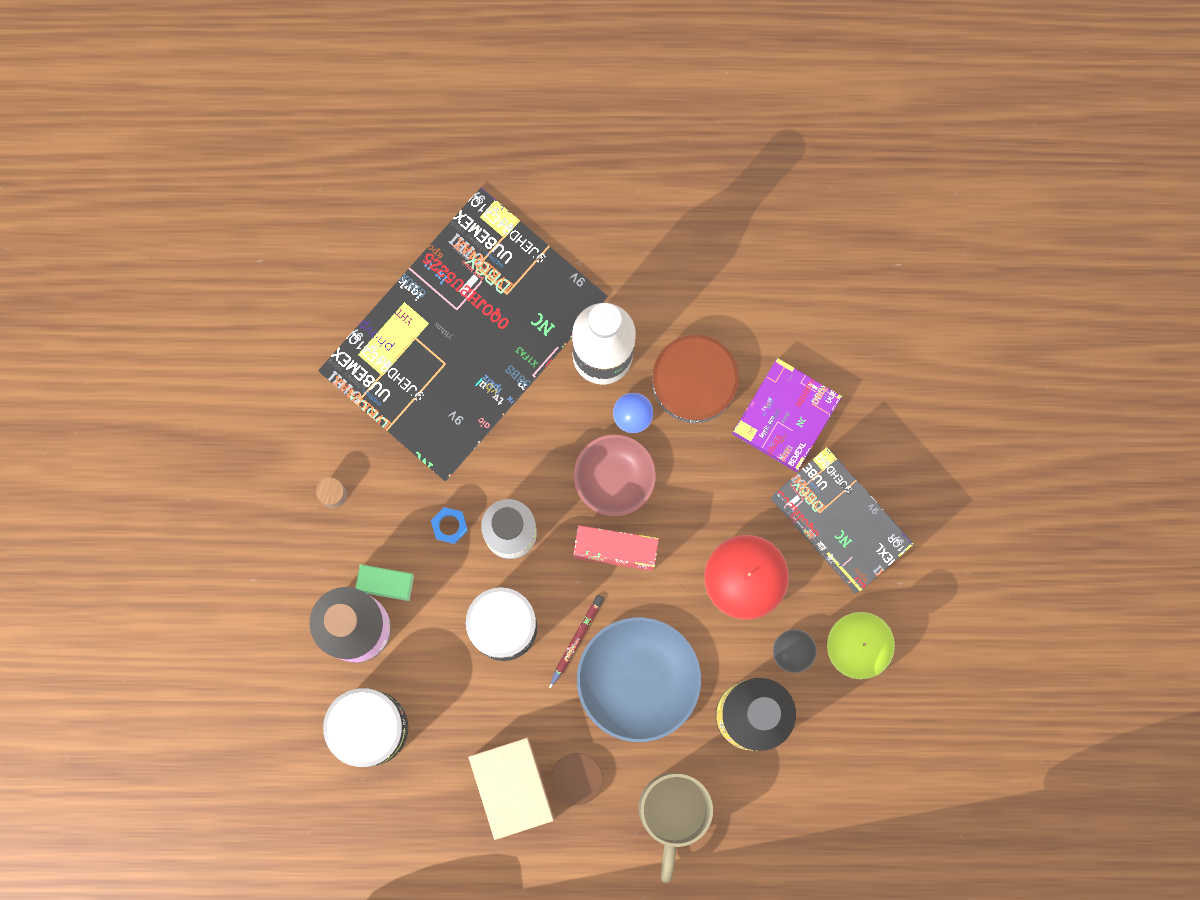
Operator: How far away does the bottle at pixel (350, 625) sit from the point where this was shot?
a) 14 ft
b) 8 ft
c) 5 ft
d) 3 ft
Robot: b)
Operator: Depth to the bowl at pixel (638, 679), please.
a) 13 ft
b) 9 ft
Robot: b)
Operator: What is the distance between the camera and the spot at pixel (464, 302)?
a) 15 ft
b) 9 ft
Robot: b)
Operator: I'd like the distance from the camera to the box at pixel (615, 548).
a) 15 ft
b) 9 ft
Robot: b)
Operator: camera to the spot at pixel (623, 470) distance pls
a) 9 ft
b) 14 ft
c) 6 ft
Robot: a)
